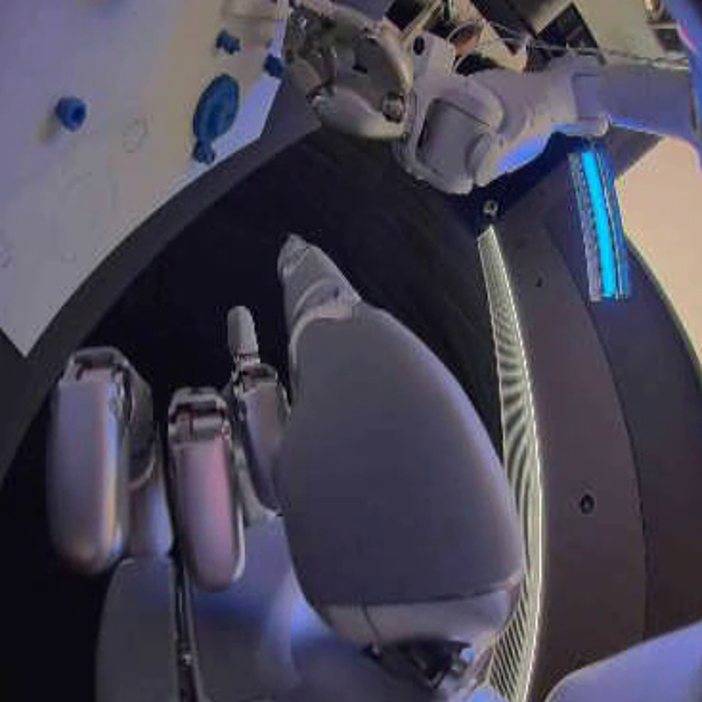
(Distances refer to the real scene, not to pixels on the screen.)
The distance of pixel (224,106) from pixel (197,163) is about 7.3 cm.
The range from the camera to pixel (113,234) is 16.2 cm.
Pixel (121,129) appears at a camera distance of 10.9 cm.
Pixel (146,161) sits 15.5 cm from the camera.
